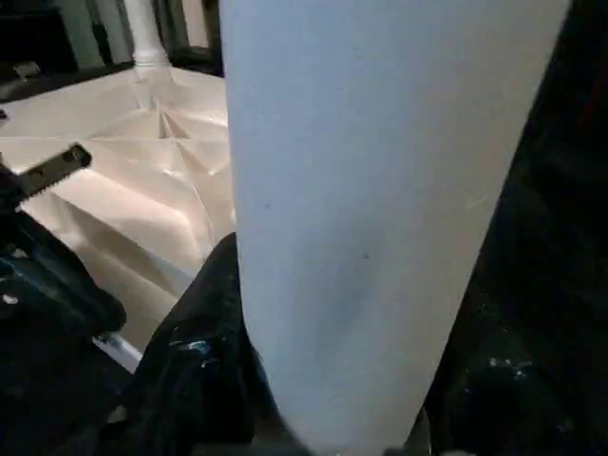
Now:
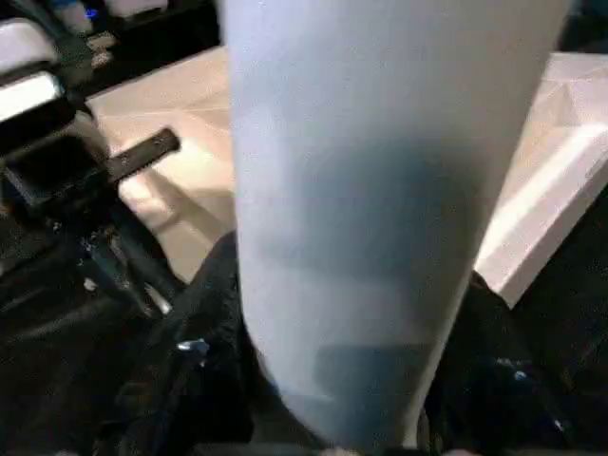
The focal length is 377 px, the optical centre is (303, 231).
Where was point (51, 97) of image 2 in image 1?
out of view
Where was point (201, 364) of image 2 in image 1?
on the gripper
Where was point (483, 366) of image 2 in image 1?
on the gripper
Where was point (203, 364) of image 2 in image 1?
on the gripper
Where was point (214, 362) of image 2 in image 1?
on the gripper
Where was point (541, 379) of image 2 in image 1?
on the gripper
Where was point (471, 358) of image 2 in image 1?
on the gripper
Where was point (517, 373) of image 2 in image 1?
on the gripper
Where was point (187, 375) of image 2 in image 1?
on the gripper
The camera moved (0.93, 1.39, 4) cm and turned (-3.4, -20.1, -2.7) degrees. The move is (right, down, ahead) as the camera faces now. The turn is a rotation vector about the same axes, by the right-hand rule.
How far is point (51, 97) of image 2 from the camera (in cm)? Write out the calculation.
Same point in image 1: out of view, so can't triangulate
Estimated depth: about 17.2 cm
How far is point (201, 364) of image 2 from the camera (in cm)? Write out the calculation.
Same point in image 1: it moves with the camera, so can't triangulate
Estimated depth: about 6.0 cm
